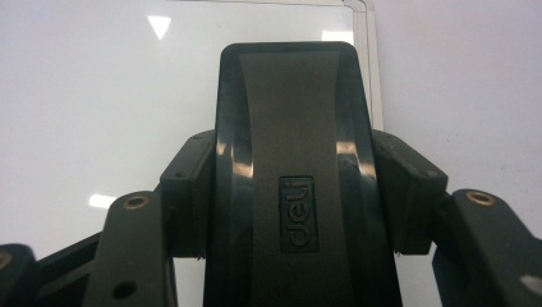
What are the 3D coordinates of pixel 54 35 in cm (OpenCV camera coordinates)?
(-19.3, -10.6, 24.7)

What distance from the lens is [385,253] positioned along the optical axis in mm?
74

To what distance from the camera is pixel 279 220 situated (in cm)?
7.7

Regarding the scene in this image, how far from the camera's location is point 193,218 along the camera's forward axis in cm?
7.2

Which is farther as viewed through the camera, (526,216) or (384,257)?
(526,216)

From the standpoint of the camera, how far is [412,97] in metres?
0.198

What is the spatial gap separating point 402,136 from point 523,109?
90mm

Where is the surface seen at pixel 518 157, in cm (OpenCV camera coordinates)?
(15.3, 0.3, 17.0)

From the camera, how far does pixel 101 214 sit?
159mm

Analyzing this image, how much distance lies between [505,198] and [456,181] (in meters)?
0.026

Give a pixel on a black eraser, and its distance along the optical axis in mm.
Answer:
(290, 159), 84 mm

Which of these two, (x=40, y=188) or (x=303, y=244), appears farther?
(x=40, y=188)

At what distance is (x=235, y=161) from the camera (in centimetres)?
8.4

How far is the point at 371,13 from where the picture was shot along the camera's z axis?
23.2cm

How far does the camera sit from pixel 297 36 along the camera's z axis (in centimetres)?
22.7

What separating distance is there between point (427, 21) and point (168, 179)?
0.884 ft

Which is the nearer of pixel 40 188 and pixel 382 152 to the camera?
pixel 382 152

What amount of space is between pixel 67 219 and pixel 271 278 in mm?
145
